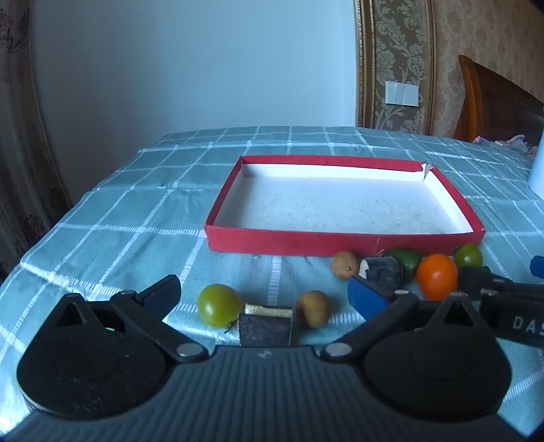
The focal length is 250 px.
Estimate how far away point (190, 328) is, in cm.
18.5
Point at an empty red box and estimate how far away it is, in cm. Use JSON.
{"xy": [343, 243], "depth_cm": 22.8}
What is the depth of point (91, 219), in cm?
33.3
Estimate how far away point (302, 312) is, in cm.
17.5
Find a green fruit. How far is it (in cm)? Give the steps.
Location: (219, 305)
Edge pixels: (204, 287), (232, 322)
Apparent size = √((232 − 204)² + (322 − 287)²) = 45 px
Real size ≈ 3.3 cm
Distance = focal length × real size / apparent size = 250 × 3.3 / 45 = 18.3 cm
